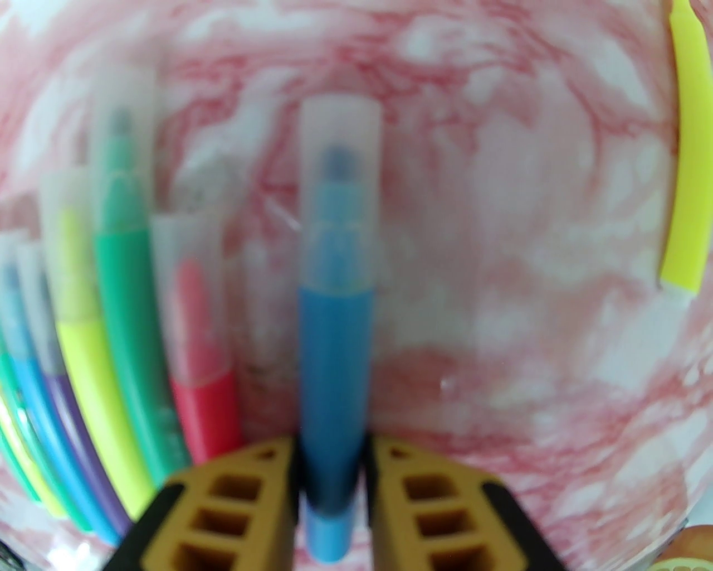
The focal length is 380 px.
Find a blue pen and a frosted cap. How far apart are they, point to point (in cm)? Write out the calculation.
Blue pen: pixel (340, 125), depth: about 6.8 cm
Frosted cap: pixel (186, 241), depth: about 7.2 cm
Gap across the image: about 3.8 cm
Depth gap = 7.2 - 6.8 = 0.4 cm
Total distance = sqrt(gap across the image^2 + depth gap^2) = sqrt(3.8^2 + 0.4^2) = 3.8 cm
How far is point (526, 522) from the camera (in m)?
0.046
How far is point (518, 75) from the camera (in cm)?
6.7
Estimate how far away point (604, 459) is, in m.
0.097
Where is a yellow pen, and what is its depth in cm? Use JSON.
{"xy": [65, 189], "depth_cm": 7.3}
